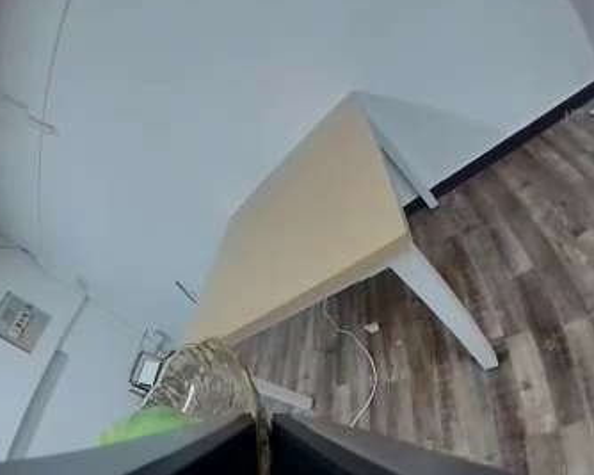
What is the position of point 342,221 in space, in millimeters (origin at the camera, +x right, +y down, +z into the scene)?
(98, -35, 592)

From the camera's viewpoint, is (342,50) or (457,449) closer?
(457,449)

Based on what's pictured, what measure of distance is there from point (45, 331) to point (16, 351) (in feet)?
1.153

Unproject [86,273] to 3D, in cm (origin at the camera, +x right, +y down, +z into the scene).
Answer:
(-211.3, 28.4, 221.0)

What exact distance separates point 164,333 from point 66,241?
5.155ft

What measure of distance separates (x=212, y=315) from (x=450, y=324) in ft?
2.436

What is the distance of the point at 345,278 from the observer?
1.660ft

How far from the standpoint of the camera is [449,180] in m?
1.386

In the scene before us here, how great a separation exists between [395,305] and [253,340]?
49.01 inches

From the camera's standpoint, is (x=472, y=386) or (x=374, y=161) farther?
(x=472, y=386)

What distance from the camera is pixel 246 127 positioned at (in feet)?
4.302

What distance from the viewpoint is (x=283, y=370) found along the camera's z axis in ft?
5.100

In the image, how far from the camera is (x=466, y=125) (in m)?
1.209

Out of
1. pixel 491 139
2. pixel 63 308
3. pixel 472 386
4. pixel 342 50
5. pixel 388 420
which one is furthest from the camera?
pixel 63 308

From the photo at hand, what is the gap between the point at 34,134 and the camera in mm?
1254

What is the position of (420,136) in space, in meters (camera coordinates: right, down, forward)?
(0.599, -0.501, 1.274)

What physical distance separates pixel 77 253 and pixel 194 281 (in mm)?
1191

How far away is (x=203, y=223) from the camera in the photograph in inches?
68.15

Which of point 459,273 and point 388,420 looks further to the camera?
point 459,273

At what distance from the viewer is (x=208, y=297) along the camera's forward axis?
1051mm

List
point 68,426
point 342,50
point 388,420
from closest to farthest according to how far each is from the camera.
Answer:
point 388,420 < point 342,50 < point 68,426

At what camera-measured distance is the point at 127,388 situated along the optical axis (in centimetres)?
217.9

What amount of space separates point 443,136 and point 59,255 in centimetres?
318.1
